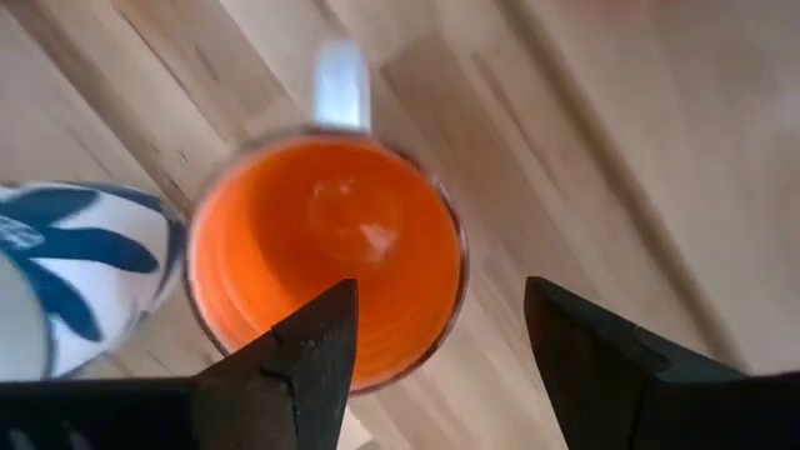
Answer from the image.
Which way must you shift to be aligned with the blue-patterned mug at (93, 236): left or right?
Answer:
left
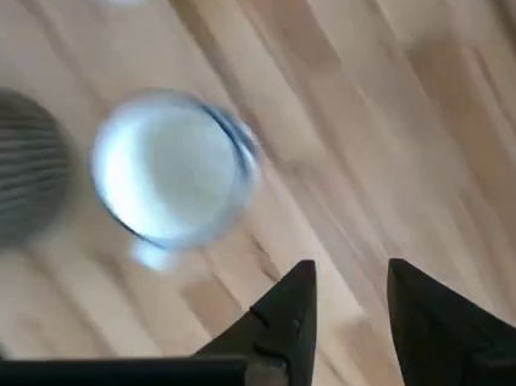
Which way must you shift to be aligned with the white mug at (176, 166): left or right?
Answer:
left
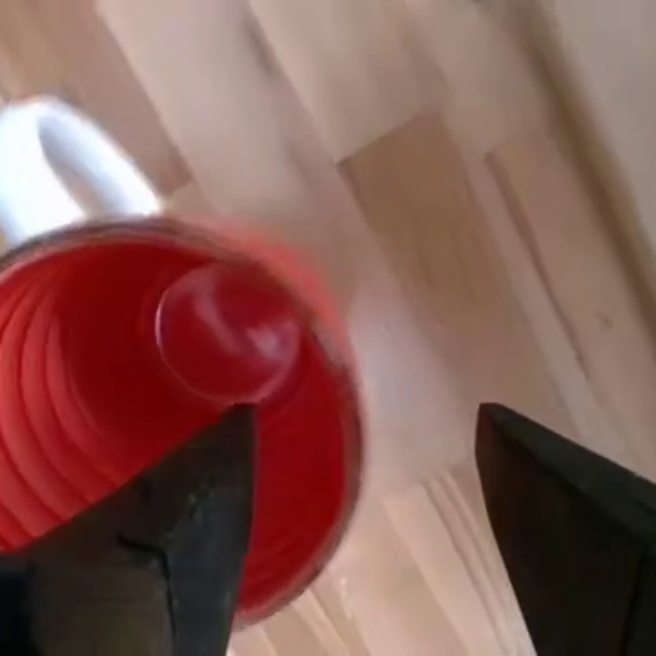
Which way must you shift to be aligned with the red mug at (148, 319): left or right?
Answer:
left
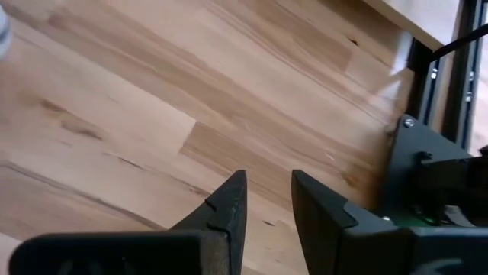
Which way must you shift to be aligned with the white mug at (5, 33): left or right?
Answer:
left
